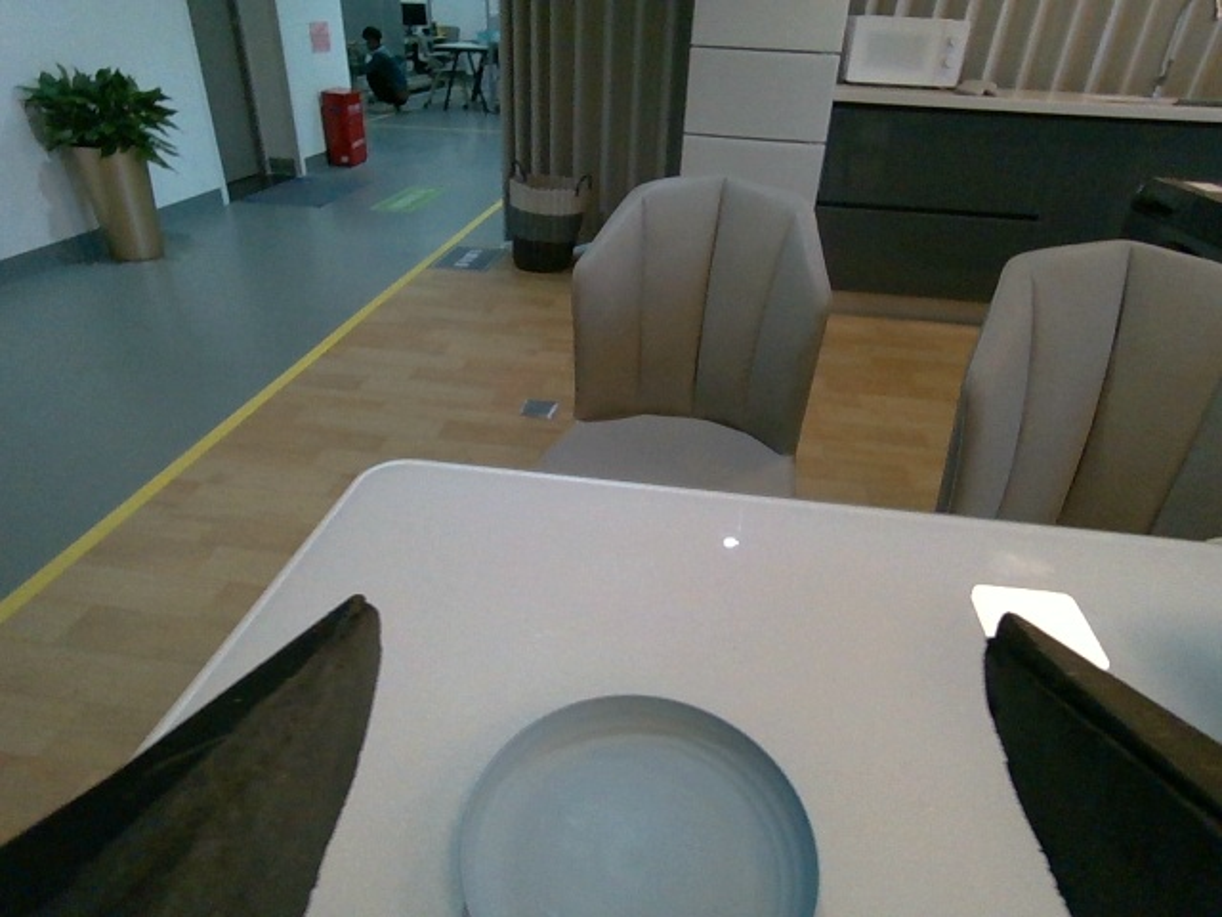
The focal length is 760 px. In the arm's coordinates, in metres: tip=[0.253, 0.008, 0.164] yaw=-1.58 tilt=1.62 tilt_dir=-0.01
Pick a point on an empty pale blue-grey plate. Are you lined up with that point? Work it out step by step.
Empty pale blue-grey plate: at (634, 810)
Spot straight below the gripper: below the picture
Gap right in the picture ≈ 0.019 m
Gap up in the picture ≈ 0.233 m
Picture right, in the arm's axes = (cos(yaw), sin(yaw)) = (cos(-1.58), sin(-1.58)) = (-0.009, -1.000)
Picture up, in the arm's axes = (-sin(yaw), cos(yaw)) = (1.000, -0.009)
Move = gap right · picture right + gap up · picture up = 0.019 · (-0.009, -1.000) + 0.233 · (1.000, -0.009) = (0.233, -0.021) m
Goal = tip + move = (0.253, 0.008) + (0.233, -0.021) = (0.486, -0.013) m
Distance to move = √(0.233² + (-0.021)²) = 0.234 m
Lined up (within 0.02 m)? 0.234 ≥ 0.02, so no
